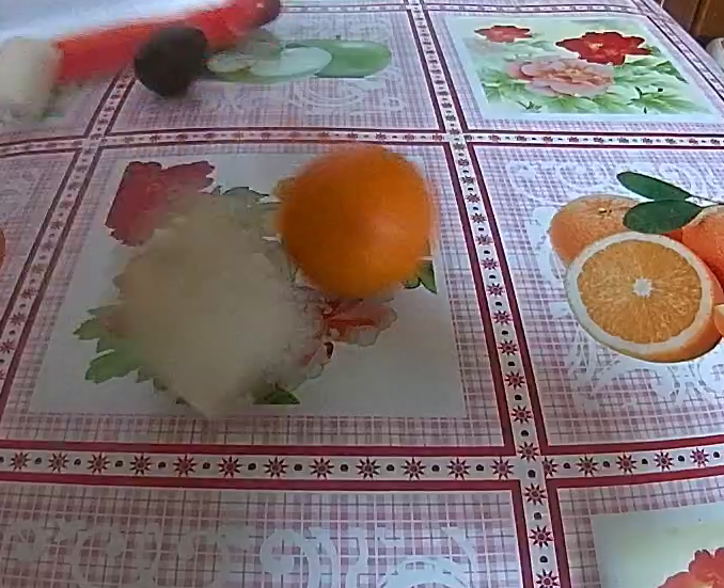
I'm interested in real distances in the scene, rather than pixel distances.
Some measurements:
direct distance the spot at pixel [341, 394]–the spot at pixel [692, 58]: 242 millimeters
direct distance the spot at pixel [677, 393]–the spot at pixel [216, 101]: 179 millimeters
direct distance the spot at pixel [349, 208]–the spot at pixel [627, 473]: 80 millimeters
